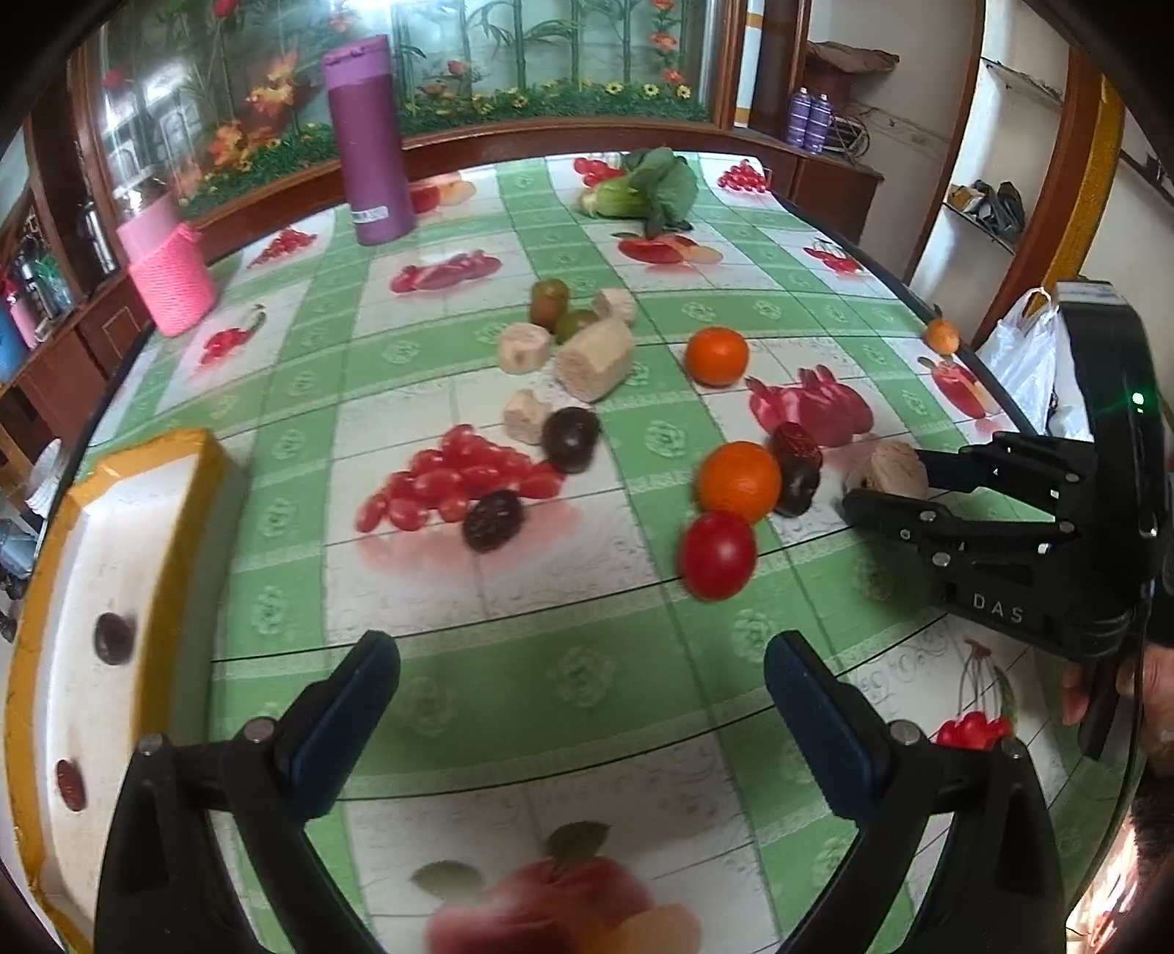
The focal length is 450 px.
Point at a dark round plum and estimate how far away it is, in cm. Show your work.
Position in the image: (572, 428)
Edges: (560, 472), (577, 406)
Size in pixels = sqrt((577 - 560)^2 + (472 - 406)^2) = 68 px
True size: about 2.9 cm
Distance = focal length * true size / size in pixels = 450 * 2.9 / 68 = 19.2 cm
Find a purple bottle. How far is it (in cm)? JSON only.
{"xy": [365, 157], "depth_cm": 27.8}
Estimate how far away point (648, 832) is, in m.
0.118
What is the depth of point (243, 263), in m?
0.369
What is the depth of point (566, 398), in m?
0.224
